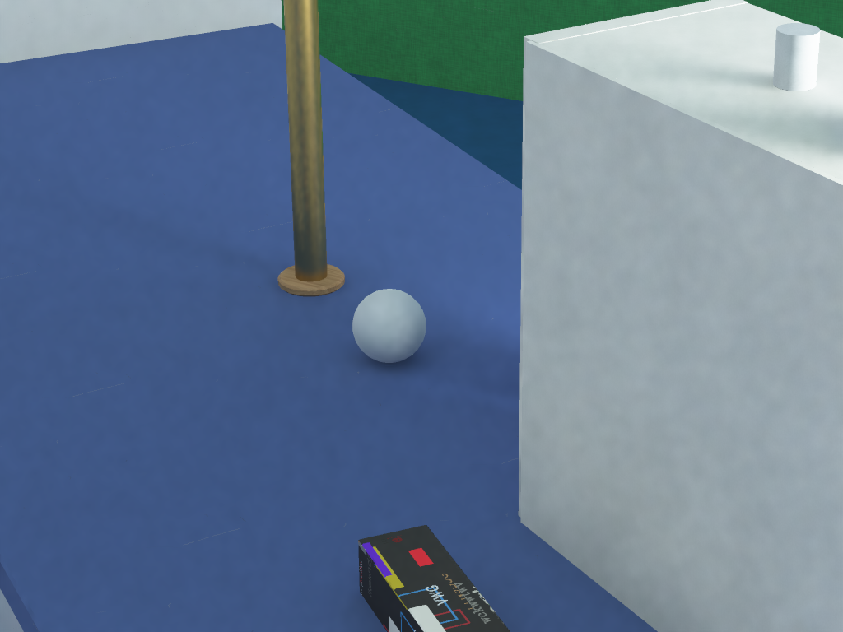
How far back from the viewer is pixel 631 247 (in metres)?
1.123

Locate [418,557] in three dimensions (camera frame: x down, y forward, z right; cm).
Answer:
(14.6, 119.8, -0.2)

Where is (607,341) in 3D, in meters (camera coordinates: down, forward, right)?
(0.015, 1.167, 0.110)

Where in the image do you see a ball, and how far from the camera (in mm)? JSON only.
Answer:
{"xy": [388, 326], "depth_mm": 1491}

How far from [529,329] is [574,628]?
0.188 m

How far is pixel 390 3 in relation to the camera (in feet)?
15.830

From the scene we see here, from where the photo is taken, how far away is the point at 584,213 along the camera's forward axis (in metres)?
1.158

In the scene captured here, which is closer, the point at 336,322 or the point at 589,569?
the point at 589,569

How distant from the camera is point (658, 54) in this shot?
1.143 m

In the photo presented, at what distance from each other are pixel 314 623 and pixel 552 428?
192 millimetres

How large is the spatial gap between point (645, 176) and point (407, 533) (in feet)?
0.920

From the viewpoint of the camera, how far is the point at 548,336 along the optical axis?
48.18 inches

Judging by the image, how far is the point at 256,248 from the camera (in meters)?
1.731

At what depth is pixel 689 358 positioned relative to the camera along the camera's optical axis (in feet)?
3.604

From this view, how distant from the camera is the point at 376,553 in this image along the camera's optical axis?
1.202 meters

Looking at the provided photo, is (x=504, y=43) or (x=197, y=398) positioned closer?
(x=197, y=398)

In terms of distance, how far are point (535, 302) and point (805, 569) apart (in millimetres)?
264

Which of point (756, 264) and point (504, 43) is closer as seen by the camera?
point (756, 264)
